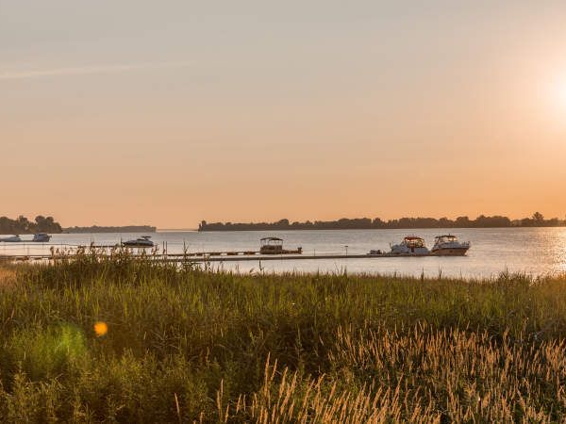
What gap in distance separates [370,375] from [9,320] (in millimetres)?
7812

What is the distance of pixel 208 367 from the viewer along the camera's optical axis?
965cm

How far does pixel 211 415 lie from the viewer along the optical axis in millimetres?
7449

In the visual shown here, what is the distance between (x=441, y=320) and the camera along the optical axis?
43.2ft

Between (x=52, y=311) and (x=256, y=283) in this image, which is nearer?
(x=52, y=311)

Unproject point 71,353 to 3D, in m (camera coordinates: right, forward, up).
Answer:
(-3.38, 9.76, -2.28)

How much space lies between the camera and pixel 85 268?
757 inches

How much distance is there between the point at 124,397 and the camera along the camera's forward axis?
25.9ft

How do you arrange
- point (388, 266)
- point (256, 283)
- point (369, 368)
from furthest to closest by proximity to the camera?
point (388, 266) > point (256, 283) > point (369, 368)

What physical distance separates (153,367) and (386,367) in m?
3.95

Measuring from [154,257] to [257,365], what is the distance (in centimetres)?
1122

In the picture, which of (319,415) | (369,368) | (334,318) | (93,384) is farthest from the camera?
(334,318)

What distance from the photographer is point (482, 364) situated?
954 cm

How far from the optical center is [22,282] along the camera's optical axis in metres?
17.5

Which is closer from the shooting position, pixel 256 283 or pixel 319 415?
pixel 319 415

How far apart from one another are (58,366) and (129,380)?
5.85 feet

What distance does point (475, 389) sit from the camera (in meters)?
9.01

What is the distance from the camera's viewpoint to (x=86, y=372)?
8.16m

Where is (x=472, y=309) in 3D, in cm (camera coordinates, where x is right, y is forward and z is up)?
(448, 1364, -232)

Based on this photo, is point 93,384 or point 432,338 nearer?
point 93,384

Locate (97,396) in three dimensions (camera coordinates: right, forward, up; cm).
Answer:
(-245, 805, -245)

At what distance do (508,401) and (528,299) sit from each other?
678 cm

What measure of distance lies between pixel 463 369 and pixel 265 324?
4.21 m
